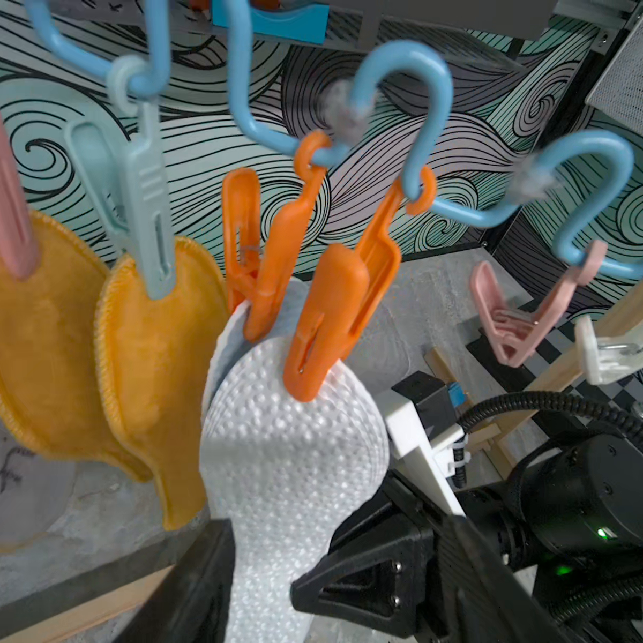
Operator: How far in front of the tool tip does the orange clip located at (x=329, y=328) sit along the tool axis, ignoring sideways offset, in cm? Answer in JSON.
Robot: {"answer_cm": 2.5}
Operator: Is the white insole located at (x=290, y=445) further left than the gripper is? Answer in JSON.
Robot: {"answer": true}
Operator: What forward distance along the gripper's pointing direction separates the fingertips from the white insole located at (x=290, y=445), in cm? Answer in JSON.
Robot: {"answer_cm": 4.4}
